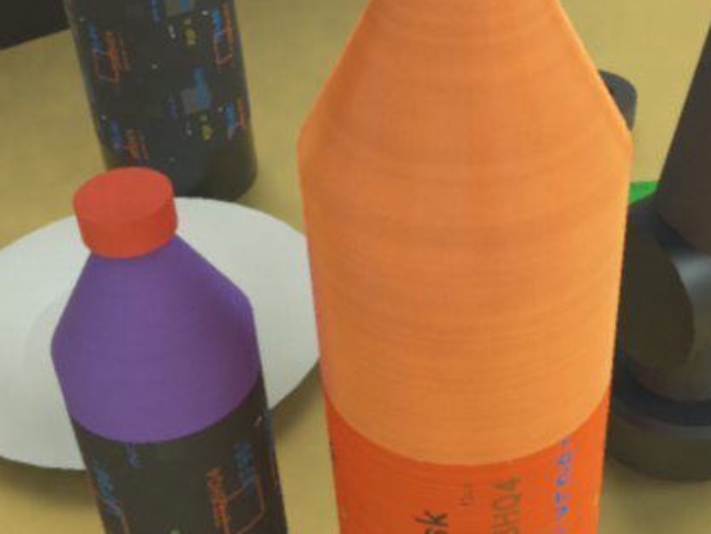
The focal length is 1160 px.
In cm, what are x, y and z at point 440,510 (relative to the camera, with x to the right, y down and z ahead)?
(2.4, 6.9, 33.2)

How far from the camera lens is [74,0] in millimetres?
605

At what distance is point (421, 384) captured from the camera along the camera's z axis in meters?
0.301

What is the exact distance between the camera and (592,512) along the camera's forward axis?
0.367 metres

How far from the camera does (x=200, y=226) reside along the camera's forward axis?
2.131 ft

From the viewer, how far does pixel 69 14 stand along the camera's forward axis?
620 mm

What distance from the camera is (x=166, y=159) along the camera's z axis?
25.61 inches

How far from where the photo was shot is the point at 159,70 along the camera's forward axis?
61.6cm

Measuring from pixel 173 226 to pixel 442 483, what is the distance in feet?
0.393

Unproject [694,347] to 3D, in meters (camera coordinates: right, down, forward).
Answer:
(0.132, 0.032, 0.442)

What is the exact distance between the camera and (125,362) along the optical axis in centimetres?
37.9

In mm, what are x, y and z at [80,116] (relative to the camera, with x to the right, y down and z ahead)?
(-175, -97, 768)

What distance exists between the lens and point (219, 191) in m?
0.674

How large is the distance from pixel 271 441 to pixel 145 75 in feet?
0.832
